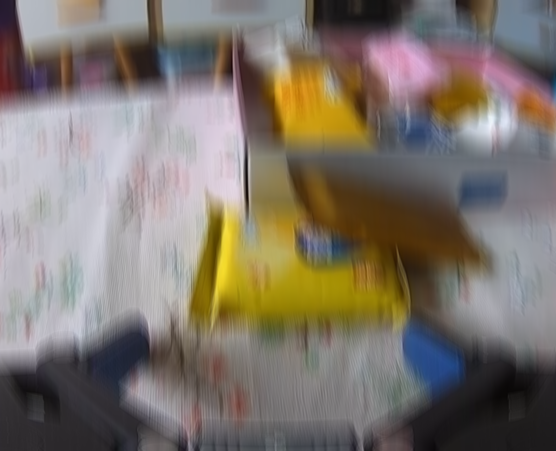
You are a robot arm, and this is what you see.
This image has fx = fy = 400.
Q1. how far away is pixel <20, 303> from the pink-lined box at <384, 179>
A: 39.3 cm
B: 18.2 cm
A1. B

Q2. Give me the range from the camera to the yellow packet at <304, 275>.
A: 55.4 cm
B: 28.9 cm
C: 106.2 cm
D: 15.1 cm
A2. D

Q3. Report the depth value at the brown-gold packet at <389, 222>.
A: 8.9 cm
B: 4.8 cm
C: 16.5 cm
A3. C

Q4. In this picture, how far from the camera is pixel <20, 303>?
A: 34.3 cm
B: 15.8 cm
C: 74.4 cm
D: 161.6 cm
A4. B

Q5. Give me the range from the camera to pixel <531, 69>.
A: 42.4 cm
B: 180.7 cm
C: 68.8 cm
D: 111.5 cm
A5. D

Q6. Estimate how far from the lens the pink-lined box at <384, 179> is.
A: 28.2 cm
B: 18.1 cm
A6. B

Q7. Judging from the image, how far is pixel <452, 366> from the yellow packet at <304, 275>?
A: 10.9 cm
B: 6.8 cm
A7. B

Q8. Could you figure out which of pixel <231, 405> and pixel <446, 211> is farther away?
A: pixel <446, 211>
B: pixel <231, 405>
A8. A

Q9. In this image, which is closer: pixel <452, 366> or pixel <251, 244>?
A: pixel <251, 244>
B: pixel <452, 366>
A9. B

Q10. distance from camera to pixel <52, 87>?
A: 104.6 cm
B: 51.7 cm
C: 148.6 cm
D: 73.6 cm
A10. A

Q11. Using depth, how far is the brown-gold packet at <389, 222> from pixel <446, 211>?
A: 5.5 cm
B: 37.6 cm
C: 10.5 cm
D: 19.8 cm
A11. A

